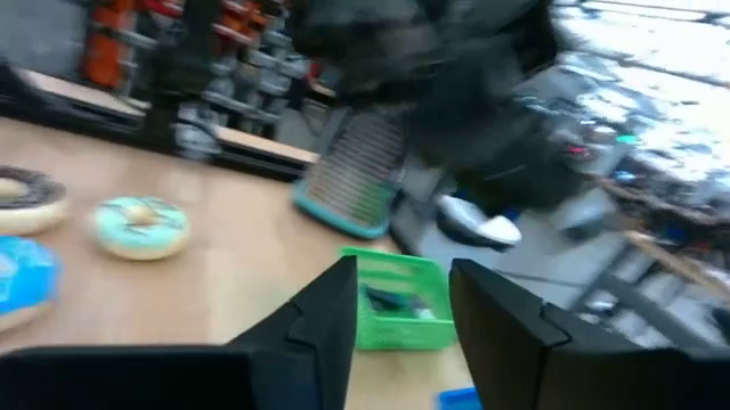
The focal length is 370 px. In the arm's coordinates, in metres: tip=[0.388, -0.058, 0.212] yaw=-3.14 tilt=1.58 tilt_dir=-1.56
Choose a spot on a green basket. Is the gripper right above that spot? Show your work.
Green basket: at (397, 298)
Where the gripper would land: below the image
Error right in the image ≈ 0.106 m
Error up in the image ≈ 0.295 m
Image right, in the arm's axes = (cos(yaw), sin(yaw)) = (cos(-3.14), sin(-3.14)) = (-1.000, -0.002)
Image up, in the arm's axes = (-sin(yaw), cos(yaw)) = (0.002, -1.000)
Move = error right × image right + error up × image up = 0.106 × (-1.000, -0.002) + 0.295 × (0.002, -1.000) = (-0.105, -0.295) m
Target = tip + move = (0.388, -0.058) + (-0.105, -0.295) = (0.283, -0.353) m
Distance to move = √((-0.105)² + (-0.295)²) = 0.313 m
Lined up (within 0.02 m)? 0.313 ≥ 0.02, so no
